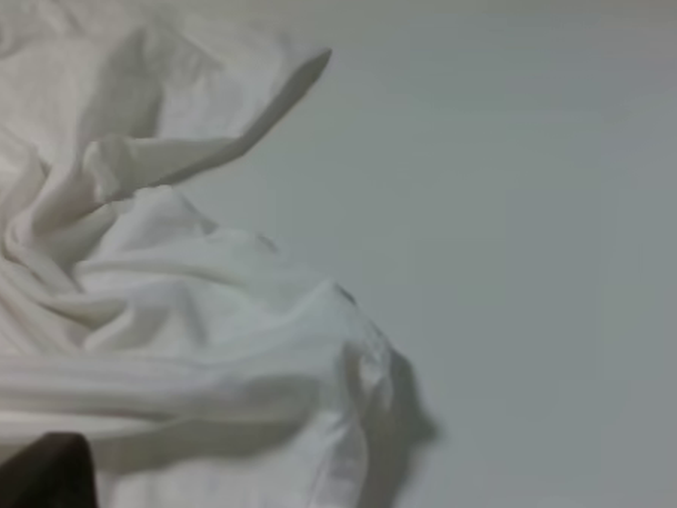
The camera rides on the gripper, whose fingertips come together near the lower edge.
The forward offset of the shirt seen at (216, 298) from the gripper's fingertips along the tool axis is 0.29 metres.
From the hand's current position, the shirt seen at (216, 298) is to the left.
